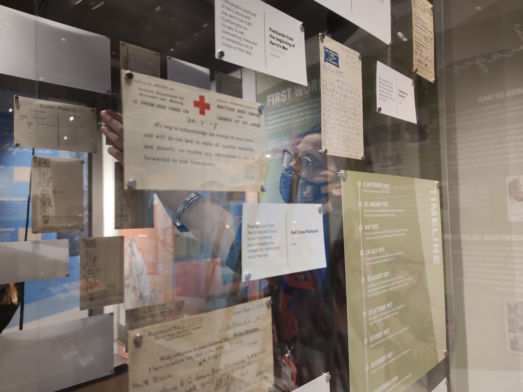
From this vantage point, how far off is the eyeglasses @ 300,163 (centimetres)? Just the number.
96.6
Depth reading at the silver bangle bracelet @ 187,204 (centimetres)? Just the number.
75.8
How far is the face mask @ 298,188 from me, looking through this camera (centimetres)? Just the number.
94.1
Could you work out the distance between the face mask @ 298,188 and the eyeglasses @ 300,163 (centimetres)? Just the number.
6.5
